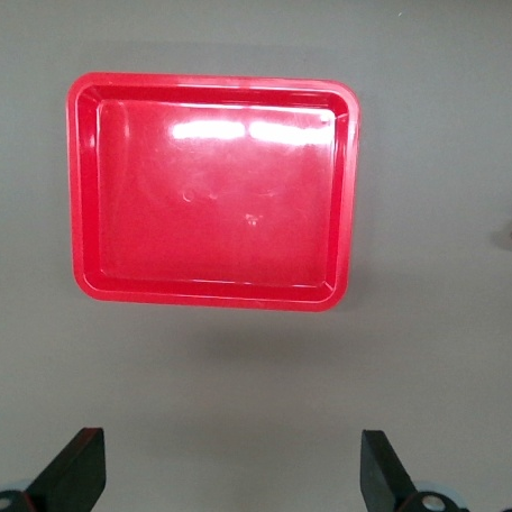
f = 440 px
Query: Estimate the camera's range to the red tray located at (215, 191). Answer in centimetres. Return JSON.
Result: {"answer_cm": 53.0}
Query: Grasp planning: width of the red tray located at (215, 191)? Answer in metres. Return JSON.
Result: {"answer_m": 0.330}
